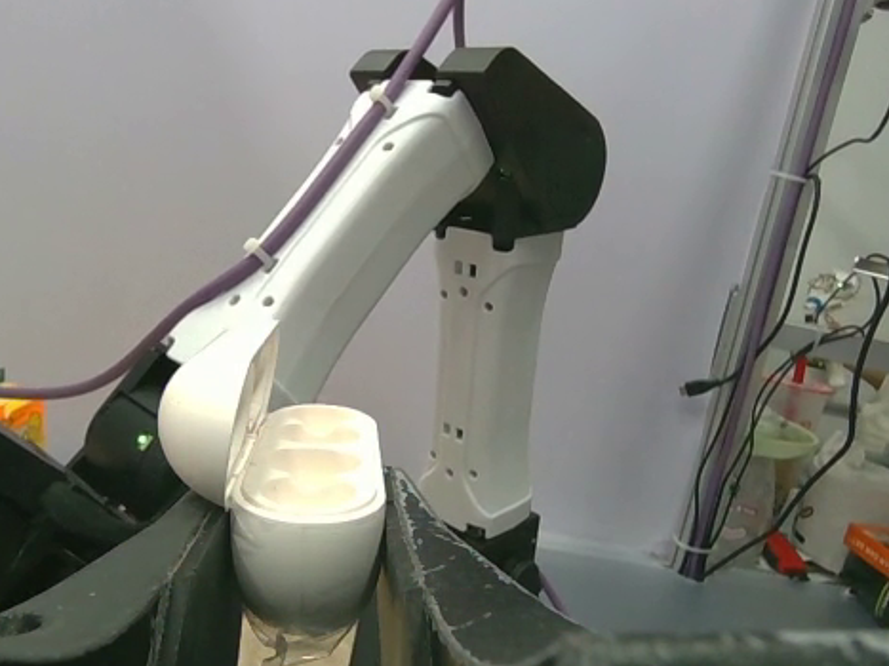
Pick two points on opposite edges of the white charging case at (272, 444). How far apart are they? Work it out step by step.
True size ≈ 5.2 cm
Opposite edges: (216, 339), (360, 608)
Apparent size = √((360 - 216)² + (608 - 339)²) = 305 px
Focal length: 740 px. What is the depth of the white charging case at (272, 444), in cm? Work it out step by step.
Depth = focal length × true size / apparent size = 740 × 5.2 / 305 = 12.6 cm
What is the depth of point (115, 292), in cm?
82.4
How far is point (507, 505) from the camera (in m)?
0.478
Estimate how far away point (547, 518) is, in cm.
82.1
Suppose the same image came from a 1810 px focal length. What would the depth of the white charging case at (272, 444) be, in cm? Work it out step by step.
Depth = focal length × true size / apparent size = 1810 × 5.2 / 305 = 30.9 cm
